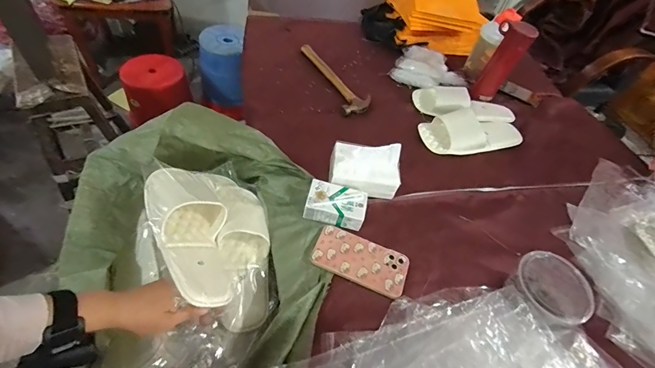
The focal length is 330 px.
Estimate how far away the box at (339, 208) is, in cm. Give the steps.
Opposite edges: (307, 197), (366, 212)
True span parallel to the image plane ≈ 11.4 cm
Apparent span = √((366 − 307)² + (212 − 197)²) = 61 px
Depth = focal length × true span ÷ apparent span = 330 × 11.4 ÷ 61 = 61.7 cm
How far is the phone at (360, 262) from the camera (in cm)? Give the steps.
Opposite edges: (316, 241), (405, 280)
True span parallel to the image plane ≈ 17.2 cm
Apparent span = √((405 − 316)² + (280 − 241)²) = 97 px
Depth = focal length × true span ÷ apparent span = 330 × 17.2 ÷ 97 = 58.5 cm
